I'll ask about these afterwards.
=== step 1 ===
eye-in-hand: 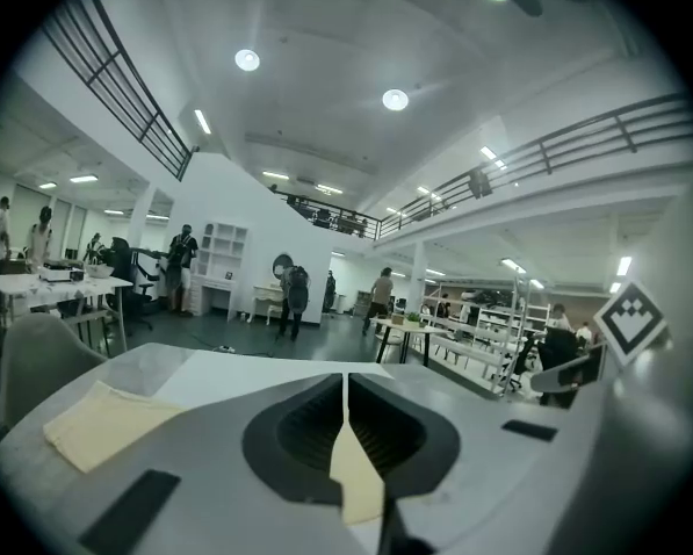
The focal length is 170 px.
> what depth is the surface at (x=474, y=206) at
Estimated at 2.43 m.
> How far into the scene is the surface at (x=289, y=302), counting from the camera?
I'd say 2.59 m.
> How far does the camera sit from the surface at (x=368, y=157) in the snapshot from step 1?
Estimated at 5.70 m.
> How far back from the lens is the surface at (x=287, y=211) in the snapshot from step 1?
Close to 3.80 m.
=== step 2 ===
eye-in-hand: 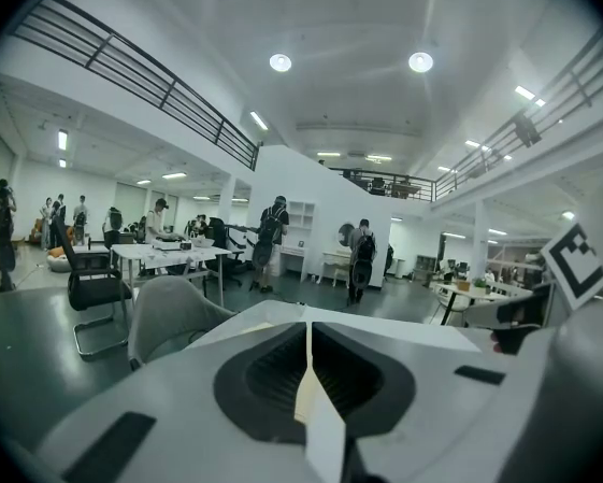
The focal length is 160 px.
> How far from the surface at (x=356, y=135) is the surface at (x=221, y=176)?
Roughly 5.86 m in a straight line.
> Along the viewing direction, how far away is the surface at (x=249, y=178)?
Depth: 4.64 m.
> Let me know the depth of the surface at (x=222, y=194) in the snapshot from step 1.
3.26 m.
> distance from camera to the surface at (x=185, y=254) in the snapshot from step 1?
About 2.49 m.
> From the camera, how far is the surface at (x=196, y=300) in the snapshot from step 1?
2.70 m or so.
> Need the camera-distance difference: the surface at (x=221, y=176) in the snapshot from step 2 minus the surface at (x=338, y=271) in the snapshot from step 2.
Something like 0.81 m.
